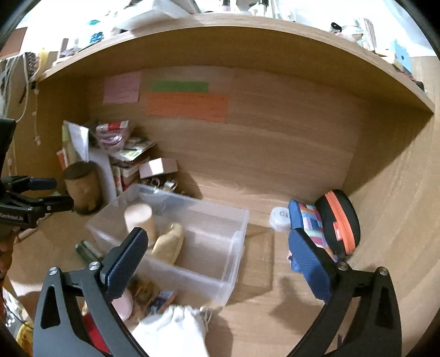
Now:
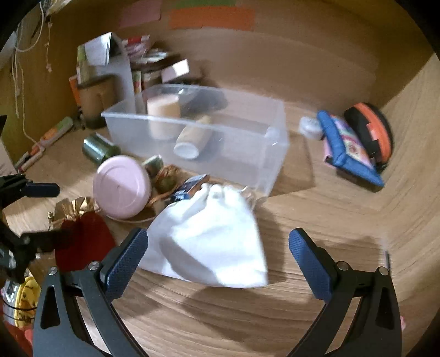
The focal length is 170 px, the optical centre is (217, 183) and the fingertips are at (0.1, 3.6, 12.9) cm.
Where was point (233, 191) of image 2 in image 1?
[190, 314]
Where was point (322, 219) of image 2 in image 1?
[272, 322]
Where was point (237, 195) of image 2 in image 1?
[193, 319]
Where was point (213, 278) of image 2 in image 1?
out of view
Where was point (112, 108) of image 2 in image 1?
[95, 218]
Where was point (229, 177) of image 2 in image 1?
[194, 290]
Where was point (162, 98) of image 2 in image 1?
[137, 212]
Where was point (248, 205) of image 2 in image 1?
[201, 327]
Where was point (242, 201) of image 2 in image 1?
[196, 325]
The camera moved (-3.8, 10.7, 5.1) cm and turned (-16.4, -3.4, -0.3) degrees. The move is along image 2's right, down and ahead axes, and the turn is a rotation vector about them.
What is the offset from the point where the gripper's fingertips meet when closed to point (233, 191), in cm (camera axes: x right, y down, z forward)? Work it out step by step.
Match in image 1: (190, 314)
Lens distortion: too large to triangulate
Depth by eye ≈ 14.8 cm
Right of the camera = (x - centre x) * depth / focal length = (233 - 217) * 14.8 / 170 = 1.4 cm
Down from the camera = (y - centre y) * depth / focal length = (191 - 183) * 14.8 / 170 = 0.7 cm
From the fingertips = (right, down, depth) - fingertips = (1.4, 0.7, 14.8) - (0.1, 3.6, 12.9) = (1.3, -2.9, 1.9) cm
Between the fingers? no
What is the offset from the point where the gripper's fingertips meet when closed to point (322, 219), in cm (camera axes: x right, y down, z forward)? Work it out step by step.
Match in image 1: (272, 322)
Lens distortion: noticeable, but triangulation still works here
With the camera's turn undone = (272, 322) rotated by (16.4, 3.4, 0.3) degrees = (273, 257)
Parallax in x = 273 - 322 = -49 px
Pixels from centre = 273 - 217 = 56 px
Depth = (focal length * move right - pixels from centre * move ahead) / parallax = (170 * (-3.8) - 56 * 5.1) / (-49) = (-646 - 285.6) / (-49) = -931.6 / (-49) = 19.0 cm
Right of the camera ≈ 14.0 cm
Down from the camera ≈ 4.9 cm
From the fingertips = (right, down, depth) - fingertips = (14.0, 4.9, 19.0) - (0.1, 3.6, 12.9) = (13.9, 1.3, 6.1) cm
Between the fingers? no
